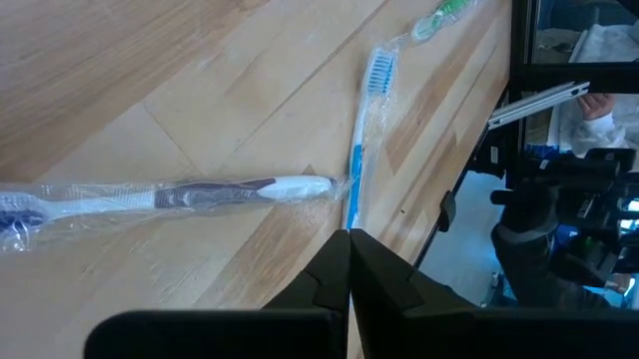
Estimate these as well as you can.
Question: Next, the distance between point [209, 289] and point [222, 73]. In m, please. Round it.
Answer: 0.10 m.

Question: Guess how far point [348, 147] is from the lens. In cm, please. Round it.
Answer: 23 cm.

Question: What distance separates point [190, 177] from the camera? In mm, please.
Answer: 141 mm.

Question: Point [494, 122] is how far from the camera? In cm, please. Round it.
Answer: 51 cm.

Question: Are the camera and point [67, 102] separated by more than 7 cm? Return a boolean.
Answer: True

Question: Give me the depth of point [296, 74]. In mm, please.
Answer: 175 mm.

